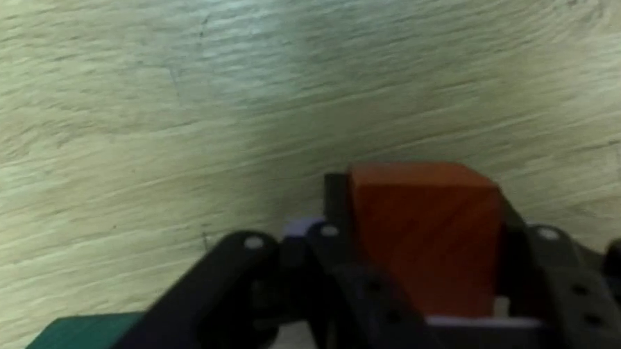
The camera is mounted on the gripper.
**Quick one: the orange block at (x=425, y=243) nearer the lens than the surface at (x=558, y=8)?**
Yep.

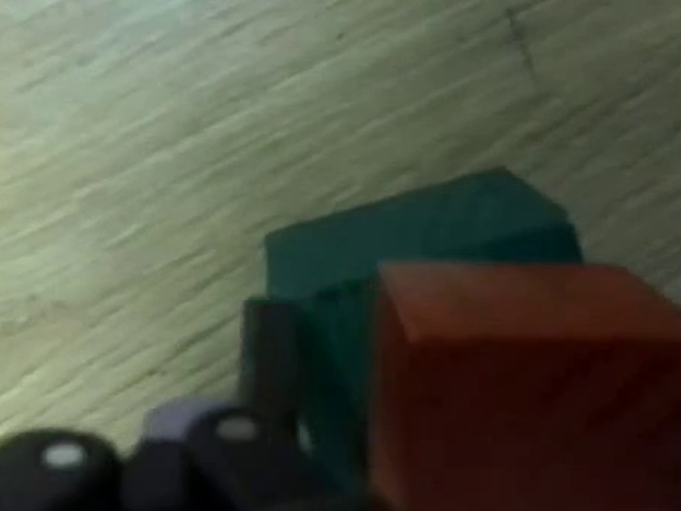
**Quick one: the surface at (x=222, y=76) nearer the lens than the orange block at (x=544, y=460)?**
Nope.

